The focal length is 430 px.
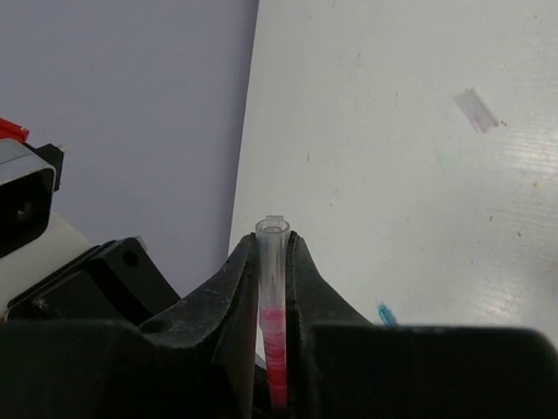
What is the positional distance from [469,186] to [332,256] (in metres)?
0.201

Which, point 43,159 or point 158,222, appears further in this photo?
point 158,222

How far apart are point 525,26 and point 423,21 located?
0.110 metres

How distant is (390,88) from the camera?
17.41 inches

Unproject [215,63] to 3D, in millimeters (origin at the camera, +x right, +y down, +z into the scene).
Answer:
(-109, -251, 735)

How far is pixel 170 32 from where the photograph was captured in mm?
691

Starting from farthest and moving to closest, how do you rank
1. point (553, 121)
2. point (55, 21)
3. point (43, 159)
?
point (55, 21), point (553, 121), point (43, 159)

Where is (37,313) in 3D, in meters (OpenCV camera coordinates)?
(-0.092, 0.040, 0.167)

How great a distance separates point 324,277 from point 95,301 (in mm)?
377

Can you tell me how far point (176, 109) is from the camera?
718 mm

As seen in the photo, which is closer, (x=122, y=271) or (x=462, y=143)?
(x=122, y=271)

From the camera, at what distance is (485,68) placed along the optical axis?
34.7cm

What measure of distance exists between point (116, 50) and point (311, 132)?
34.2 centimetres

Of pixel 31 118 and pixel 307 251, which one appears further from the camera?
pixel 31 118

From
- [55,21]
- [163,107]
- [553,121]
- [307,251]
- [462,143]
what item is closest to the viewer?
[307,251]

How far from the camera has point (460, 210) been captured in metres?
0.365

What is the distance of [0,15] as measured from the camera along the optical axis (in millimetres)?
584

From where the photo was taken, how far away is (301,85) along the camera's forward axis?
594 mm

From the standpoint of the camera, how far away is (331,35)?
0.538 metres

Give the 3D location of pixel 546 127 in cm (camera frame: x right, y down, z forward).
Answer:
(19.5, -6.0, 30.3)

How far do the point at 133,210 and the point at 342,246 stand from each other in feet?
1.252

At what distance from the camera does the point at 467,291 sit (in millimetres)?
356

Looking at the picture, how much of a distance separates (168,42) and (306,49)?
9.79 inches
